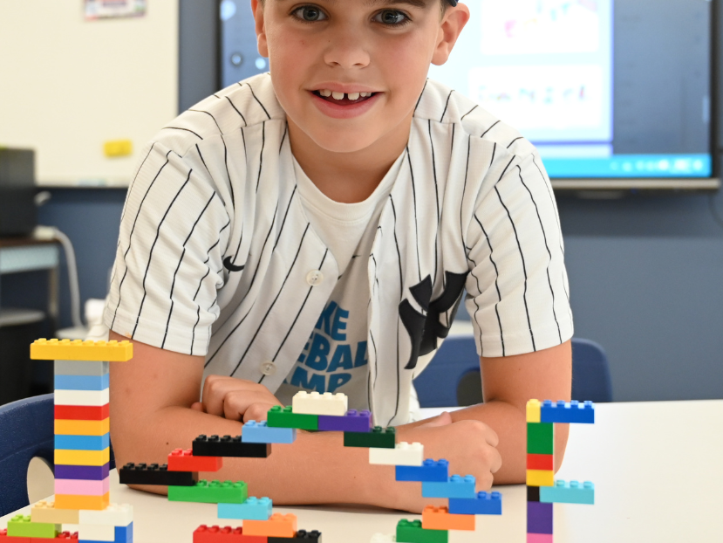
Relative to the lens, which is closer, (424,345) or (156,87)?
(424,345)

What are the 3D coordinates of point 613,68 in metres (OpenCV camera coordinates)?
(0.91, -0.74, 3.41)

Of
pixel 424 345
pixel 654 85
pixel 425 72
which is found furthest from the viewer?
pixel 654 85

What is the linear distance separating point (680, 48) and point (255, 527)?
3.11 m

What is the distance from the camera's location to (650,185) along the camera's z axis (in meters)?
3.42

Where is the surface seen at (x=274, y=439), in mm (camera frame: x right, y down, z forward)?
(-67, 127, 711)

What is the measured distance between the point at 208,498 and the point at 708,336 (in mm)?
3202

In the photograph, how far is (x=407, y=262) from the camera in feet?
3.66

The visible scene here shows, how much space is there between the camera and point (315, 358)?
3.89 ft

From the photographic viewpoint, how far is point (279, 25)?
3.12 ft

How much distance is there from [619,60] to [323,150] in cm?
258

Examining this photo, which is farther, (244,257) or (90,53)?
(90,53)

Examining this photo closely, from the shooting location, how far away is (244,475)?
34.9 inches

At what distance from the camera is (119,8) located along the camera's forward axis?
3.80m

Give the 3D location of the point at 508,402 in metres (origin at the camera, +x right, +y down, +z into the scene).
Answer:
(0.16, 0.14, 1.06)

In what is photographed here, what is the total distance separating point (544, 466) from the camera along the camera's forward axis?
0.70 meters

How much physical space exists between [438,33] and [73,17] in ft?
10.6

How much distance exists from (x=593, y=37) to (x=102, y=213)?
2113 mm

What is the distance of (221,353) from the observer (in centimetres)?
115

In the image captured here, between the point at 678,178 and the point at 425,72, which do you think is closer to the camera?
the point at 425,72

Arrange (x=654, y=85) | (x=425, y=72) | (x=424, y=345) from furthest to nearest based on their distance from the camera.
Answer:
(x=654, y=85), (x=424, y=345), (x=425, y=72)

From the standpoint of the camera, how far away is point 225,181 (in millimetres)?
1049

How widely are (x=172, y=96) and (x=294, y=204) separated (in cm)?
288
